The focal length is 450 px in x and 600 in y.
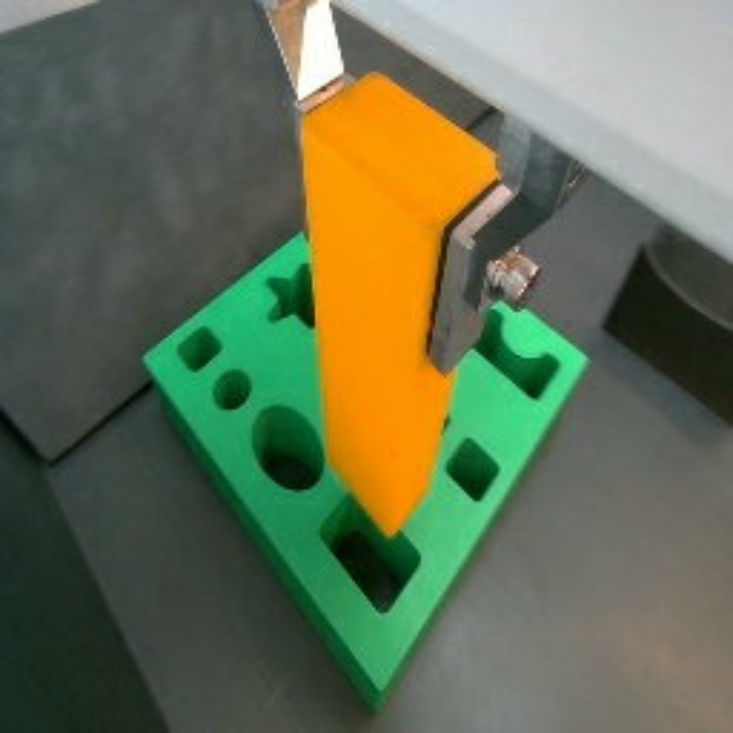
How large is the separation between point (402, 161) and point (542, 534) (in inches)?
10.26

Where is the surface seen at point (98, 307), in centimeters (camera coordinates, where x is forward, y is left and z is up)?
(34.2, 19.9, 3.6)

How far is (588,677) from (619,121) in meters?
0.284

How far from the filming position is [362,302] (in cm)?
14.7

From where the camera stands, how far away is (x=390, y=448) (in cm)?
18.1

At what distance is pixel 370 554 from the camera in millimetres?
304

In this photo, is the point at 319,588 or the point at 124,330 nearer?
the point at 319,588

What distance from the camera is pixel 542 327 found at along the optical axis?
1.123 feet

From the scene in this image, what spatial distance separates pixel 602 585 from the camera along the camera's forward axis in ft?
0.974

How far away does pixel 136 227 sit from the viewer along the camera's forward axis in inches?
14.04

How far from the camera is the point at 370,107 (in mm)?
132

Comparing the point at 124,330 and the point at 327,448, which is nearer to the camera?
the point at 327,448

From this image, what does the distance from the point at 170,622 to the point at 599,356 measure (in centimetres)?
37.5

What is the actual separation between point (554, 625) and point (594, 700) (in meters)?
0.035

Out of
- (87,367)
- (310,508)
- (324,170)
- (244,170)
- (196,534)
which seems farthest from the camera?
(244,170)

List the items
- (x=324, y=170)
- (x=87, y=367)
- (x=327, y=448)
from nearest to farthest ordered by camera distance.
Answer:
(x=324, y=170), (x=327, y=448), (x=87, y=367)

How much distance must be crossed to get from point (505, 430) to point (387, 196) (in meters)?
0.212

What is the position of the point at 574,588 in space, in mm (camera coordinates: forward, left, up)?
(296, -144, -109)

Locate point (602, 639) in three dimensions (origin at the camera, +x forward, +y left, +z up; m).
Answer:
(0.280, -0.154, -0.128)

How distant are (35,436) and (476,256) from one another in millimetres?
340

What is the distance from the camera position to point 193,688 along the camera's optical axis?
0.262 metres

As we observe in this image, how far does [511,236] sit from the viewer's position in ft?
0.349

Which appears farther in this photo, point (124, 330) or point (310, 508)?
point (124, 330)
